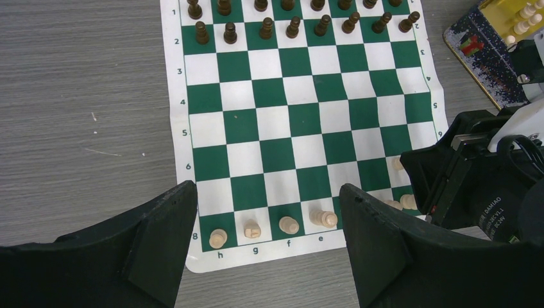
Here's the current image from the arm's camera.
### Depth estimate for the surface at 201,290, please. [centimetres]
28.4 centimetres

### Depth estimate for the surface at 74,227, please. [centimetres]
27.8 centimetres

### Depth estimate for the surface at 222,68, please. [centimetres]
32.0 centimetres

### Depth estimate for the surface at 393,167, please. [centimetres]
33.0 centimetres

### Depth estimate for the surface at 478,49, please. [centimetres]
33.7 centimetres

